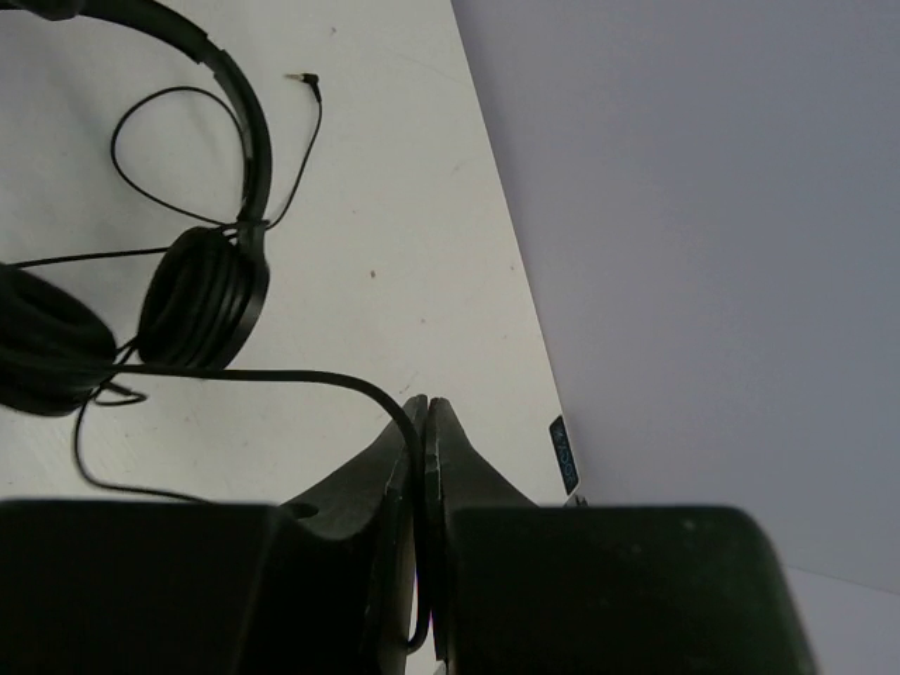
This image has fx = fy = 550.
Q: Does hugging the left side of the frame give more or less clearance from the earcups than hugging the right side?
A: less
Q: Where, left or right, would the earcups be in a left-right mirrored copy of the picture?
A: right
